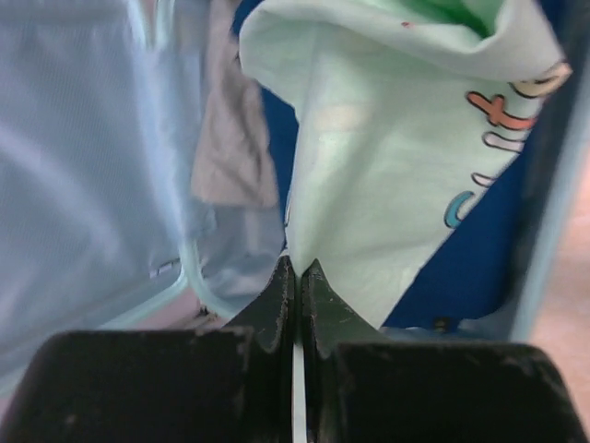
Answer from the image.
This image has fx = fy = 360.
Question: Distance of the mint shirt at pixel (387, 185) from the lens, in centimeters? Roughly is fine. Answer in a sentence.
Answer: The range from the camera to the mint shirt at pixel (387, 185) is 15 cm.

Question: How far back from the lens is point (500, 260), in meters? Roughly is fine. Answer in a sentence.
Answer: Seen from the camera, point (500, 260) lies at a depth of 0.30 m.

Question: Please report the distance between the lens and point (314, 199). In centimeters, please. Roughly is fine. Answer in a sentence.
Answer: From the viewpoint of this photo, point (314, 199) is 14 cm away.

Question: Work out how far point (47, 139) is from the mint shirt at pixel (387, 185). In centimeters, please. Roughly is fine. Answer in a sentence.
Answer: The 3D distance between point (47, 139) and the mint shirt at pixel (387, 185) comes to 38 cm.

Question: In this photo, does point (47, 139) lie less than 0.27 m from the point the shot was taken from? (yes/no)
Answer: No.

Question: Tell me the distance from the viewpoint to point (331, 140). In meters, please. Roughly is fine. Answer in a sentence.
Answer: The distance from the camera to point (331, 140) is 0.14 m.

